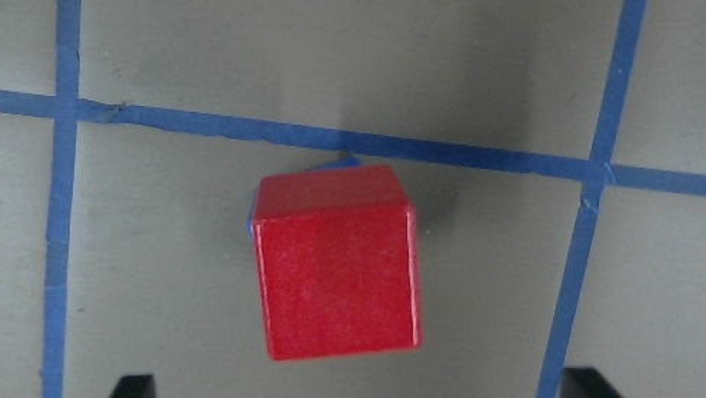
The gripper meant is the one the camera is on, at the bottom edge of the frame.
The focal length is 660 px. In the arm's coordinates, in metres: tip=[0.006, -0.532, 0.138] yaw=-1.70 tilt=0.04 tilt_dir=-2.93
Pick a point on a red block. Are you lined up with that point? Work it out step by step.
Red block: pixel (335, 231)
Where the gripper would land: (340, 307)
Error right in the picture ≈ -0.001 m
Error up in the picture ≈ 0.025 m
Picture right, in the arm's axes = (cos(yaw), sin(yaw)) = (cos(-1.70), sin(-1.70)) = (-0.129, -0.992)
Picture up, in the arm's axes = (-sin(yaw), cos(yaw)) = (0.992, -0.129)
Move = error right × picture right + error up × picture up = -0.001 × (-0.129, -0.992) + 0.025 × (0.992, -0.129) = (0.025, -0.002) m
Goal = tip + move = (0.006, -0.532) + (0.025, -0.002) = (0.031, -0.534) m
Distance to move = √(0.025² + (-0.002)²) = 0.025 m
Lined up (within 0.02 m)? 0.025 ≥ 0.02, so no
